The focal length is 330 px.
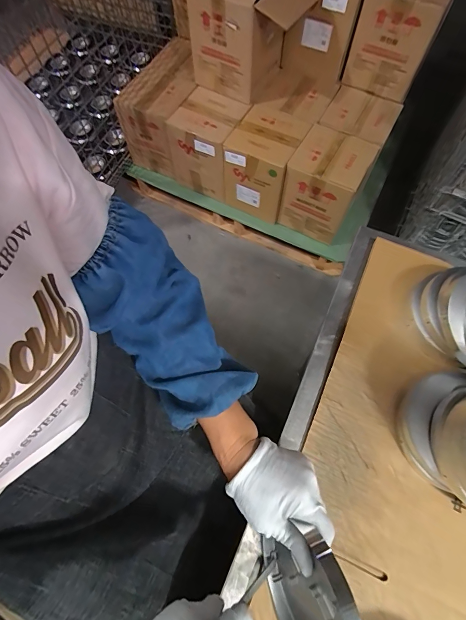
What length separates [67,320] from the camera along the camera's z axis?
23.8cm

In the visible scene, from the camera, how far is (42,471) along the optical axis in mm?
319

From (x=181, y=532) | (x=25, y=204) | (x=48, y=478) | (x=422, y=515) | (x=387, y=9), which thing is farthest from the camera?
(x=387, y=9)

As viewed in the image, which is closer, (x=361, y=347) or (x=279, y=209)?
(x=361, y=347)

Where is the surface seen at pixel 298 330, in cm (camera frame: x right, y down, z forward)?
(23.0, 7.2, 117.4)

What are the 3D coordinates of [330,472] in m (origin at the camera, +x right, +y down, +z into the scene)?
(0.116, 0.194, 0.396)

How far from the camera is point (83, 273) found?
27.7cm

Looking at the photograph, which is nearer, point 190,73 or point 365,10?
point 365,10

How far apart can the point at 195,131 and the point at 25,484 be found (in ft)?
3.50

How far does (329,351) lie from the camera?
18.23 inches

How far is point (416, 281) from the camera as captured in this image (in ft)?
1.56

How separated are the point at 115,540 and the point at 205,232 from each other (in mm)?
1120

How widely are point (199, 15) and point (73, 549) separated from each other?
124.2cm

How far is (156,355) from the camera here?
1.101ft

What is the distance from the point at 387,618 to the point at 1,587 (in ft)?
1.31

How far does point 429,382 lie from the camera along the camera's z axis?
0.42 metres

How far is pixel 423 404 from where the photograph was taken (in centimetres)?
41.4

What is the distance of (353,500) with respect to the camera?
38.2 centimetres

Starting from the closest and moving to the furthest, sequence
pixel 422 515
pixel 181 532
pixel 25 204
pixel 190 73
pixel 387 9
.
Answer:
1. pixel 25 204
2. pixel 422 515
3. pixel 181 532
4. pixel 387 9
5. pixel 190 73

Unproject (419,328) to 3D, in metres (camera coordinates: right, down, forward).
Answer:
(0.247, 0.024, 0.440)

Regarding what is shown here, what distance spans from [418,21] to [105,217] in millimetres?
1169

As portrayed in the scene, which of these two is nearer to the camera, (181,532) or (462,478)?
(462,478)

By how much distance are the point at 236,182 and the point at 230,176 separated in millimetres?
28
